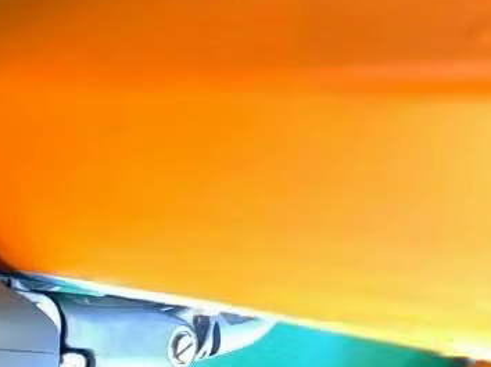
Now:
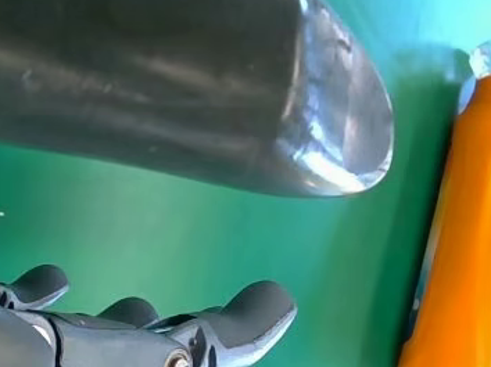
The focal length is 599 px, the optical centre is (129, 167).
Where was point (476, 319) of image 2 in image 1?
out of view
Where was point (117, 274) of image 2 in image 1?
out of view
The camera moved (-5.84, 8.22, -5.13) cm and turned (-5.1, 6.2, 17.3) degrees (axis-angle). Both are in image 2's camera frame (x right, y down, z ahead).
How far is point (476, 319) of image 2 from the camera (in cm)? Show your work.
Same point in image 1: out of view, so can't triangulate
Depth ~ 40.7 cm
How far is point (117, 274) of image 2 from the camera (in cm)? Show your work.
Same point in image 1: out of view, so can't triangulate
Depth ~ 26.9 cm
